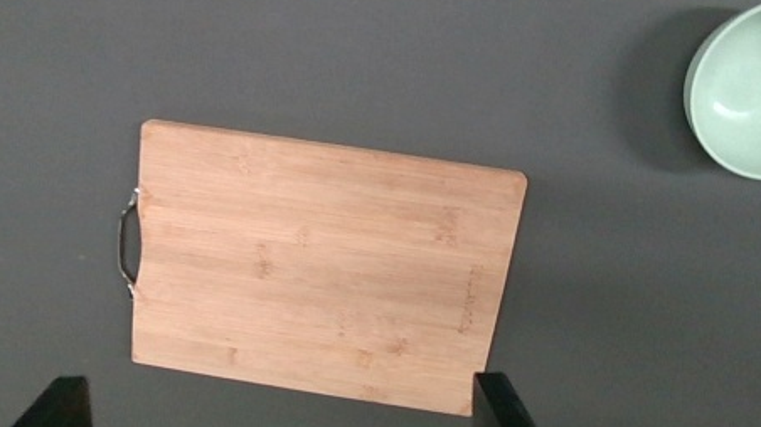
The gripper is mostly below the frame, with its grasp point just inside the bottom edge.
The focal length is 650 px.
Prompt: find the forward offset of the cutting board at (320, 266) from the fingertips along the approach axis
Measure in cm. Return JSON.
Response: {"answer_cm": 41.1}

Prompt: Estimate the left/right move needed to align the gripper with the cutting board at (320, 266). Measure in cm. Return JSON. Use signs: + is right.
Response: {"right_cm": 0.6}

